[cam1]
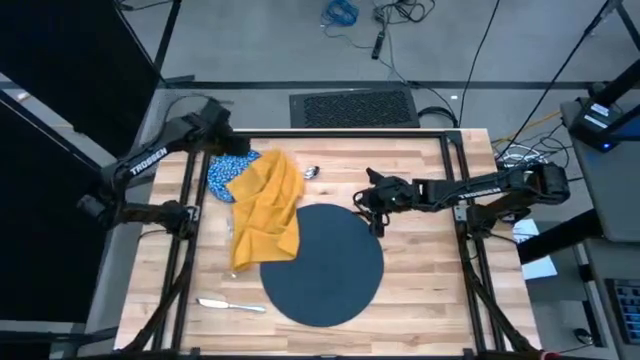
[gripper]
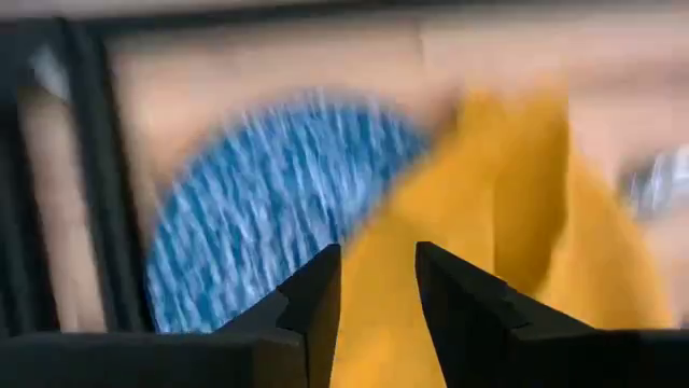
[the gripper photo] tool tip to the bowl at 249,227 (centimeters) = 13.5
